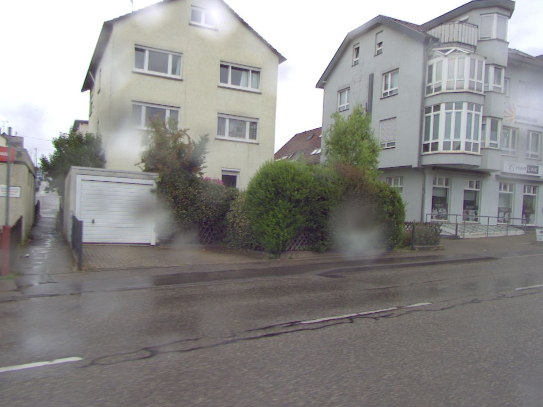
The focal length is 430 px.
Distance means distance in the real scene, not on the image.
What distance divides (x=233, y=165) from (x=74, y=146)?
8.14 metres

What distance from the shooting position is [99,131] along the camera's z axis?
22.1 m

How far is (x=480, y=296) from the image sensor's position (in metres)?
8.16

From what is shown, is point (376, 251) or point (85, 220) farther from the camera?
point (376, 251)

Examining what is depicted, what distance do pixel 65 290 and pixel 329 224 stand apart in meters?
8.59

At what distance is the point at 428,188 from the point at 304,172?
1453 cm

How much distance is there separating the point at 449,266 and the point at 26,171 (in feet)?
49.0

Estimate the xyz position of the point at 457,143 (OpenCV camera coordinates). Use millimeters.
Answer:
(9414, -2914, 23447)

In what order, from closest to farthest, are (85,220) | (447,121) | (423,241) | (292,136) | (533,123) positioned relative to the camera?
(85,220) → (423,241) → (447,121) → (533,123) → (292,136)

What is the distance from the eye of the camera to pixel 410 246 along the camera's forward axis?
16.4 m

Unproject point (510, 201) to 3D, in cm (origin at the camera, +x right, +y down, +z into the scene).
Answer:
(1453, -11, 2838)

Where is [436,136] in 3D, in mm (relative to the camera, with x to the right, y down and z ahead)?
(8518, -3324, 23760)

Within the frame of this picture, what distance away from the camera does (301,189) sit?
12.7m

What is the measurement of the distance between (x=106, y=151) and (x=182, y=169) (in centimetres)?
713

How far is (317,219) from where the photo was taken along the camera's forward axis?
43.3 feet

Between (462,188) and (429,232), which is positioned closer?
(429,232)

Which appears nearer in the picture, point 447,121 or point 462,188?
point 447,121

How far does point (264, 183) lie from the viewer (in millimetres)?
12886

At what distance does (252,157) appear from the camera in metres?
24.0

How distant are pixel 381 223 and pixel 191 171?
22.4 feet

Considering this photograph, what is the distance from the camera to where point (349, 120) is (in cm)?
2002

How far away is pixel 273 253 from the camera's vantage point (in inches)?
508

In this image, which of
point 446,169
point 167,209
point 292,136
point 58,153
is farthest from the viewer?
point 292,136
